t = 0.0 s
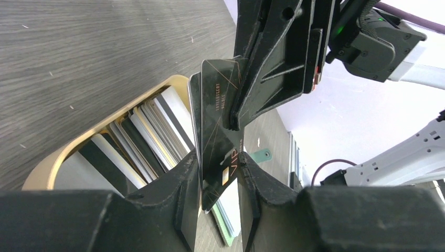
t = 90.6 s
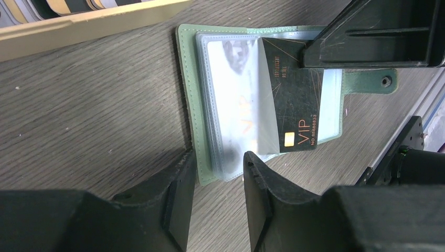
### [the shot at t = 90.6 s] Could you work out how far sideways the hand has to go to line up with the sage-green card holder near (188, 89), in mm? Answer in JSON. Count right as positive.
{"right_mm": -19}

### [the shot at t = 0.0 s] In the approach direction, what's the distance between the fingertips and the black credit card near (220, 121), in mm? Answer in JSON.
{"answer_mm": 5}

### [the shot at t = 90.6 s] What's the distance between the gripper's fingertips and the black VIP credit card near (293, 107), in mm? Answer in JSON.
{"answer_mm": 68}

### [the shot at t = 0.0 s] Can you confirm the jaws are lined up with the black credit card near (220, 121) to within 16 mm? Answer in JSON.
{"answer": false}

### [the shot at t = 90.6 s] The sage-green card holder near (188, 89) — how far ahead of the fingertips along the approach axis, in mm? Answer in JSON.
{"answer_mm": 27}

